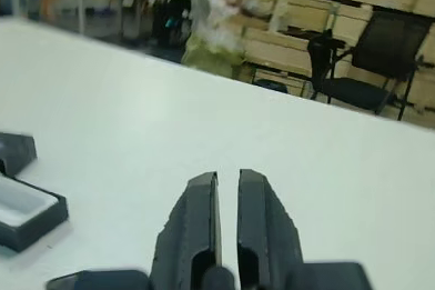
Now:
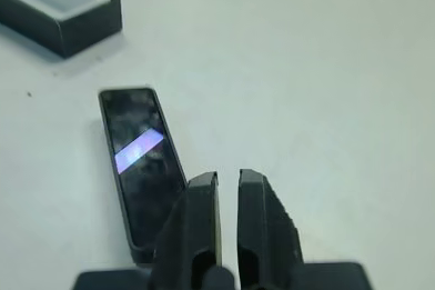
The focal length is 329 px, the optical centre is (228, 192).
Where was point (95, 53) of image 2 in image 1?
[45, 243]
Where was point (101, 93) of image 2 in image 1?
[47, 284]
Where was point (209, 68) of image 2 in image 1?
[140, 238]
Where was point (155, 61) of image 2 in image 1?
[96, 241]
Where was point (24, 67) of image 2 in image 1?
out of view
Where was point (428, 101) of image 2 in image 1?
[320, 235]
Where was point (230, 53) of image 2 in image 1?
[158, 222]
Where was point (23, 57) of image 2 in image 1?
out of view
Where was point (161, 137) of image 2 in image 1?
out of view
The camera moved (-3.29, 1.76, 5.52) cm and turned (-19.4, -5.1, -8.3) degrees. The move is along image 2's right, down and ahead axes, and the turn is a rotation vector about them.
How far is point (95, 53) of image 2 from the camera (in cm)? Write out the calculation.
In image 1: (45, 243)
Lens distortion: small
With the camera's turn undone = (45, 243) rotated by (19.4, 5.1, 8.3) degrees = (82, 107)
Shift in y = 107 − 53 = 54 px
Pixels from centre = 107 − 192 = -85 px
Depth = (focal length × move down − pixels from centre × move ahead) / shift = (329 × 1.76 − (-85) × 5.52) / 54 = (579.04 − (-469.2)) / 54 = 1048.24 / 54 = 19.4 cm
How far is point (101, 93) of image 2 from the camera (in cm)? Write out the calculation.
In image 1: (47, 284)
Lens distortion: small
With the camera's turn undone = (47, 284) rotated by (19.4, 5.1, 8.3) degrees = (84, 146)
Shift in y = 146 − 93 = 53 px
Pixels from centre = 146 − 192 = -46 px
Depth = (focal length × move down − pixels from centre × move ahead) / shift = (329 × 1.76 − (-46) × 5.52) / 53 = (579.04 − (-253.92)) / 53 = 832.96 / 53 = 15.7 cm
